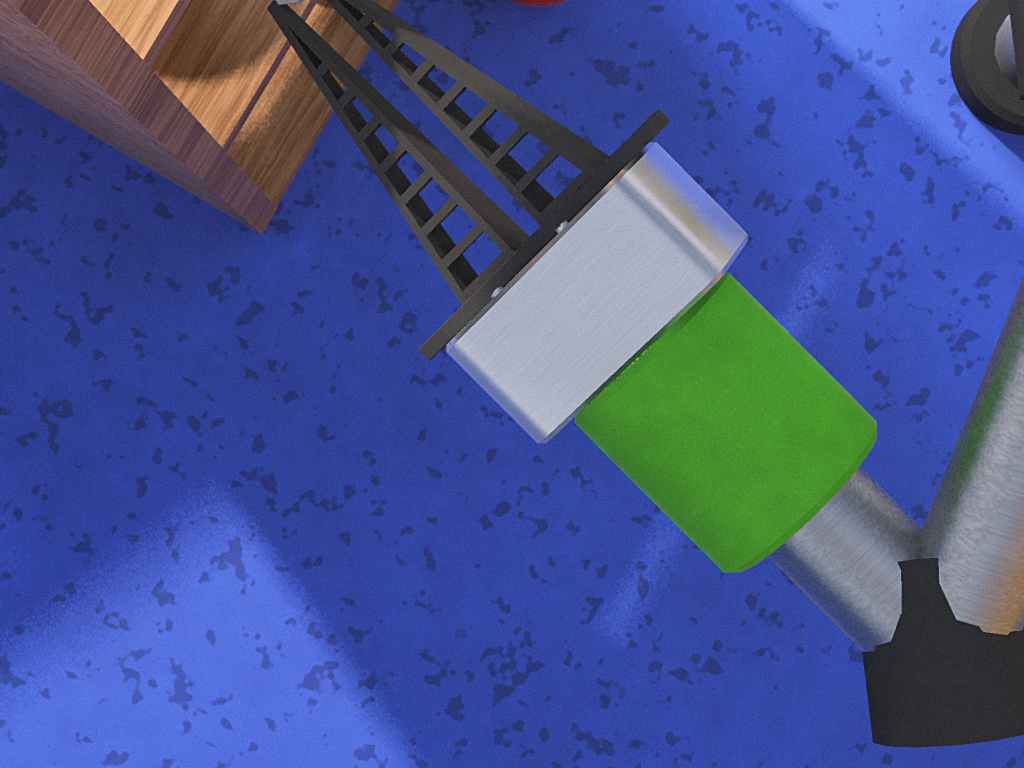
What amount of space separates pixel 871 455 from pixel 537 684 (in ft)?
0.668

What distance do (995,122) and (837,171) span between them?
81 mm

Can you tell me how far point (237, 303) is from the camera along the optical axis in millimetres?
1149

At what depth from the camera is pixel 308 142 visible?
1137 millimetres

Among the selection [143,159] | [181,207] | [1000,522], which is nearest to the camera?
[1000,522]

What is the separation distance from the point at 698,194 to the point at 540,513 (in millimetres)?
390

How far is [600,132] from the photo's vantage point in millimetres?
1153

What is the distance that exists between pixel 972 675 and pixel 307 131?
50.2cm

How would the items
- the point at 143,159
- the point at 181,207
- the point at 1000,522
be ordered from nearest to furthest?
the point at 1000,522, the point at 143,159, the point at 181,207

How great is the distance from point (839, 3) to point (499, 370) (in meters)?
0.452

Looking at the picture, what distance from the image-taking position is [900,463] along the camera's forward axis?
3.763 ft

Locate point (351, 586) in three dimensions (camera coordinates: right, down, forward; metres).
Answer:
(-0.081, 0.102, 1.144)

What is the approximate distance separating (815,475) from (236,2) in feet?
1.098

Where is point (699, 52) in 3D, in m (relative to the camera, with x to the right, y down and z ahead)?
(0.095, -0.168, 1.154)

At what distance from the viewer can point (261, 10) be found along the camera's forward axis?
3.067 feet

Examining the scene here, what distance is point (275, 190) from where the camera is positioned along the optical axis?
3.726 ft

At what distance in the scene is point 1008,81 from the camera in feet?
3.670

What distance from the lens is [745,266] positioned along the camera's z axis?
3.774 feet

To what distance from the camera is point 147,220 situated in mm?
1151

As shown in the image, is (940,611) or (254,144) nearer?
(940,611)

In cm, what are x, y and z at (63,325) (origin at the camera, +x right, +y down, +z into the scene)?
(-22.6, -2.9, 114.9)

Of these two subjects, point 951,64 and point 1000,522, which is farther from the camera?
point 951,64
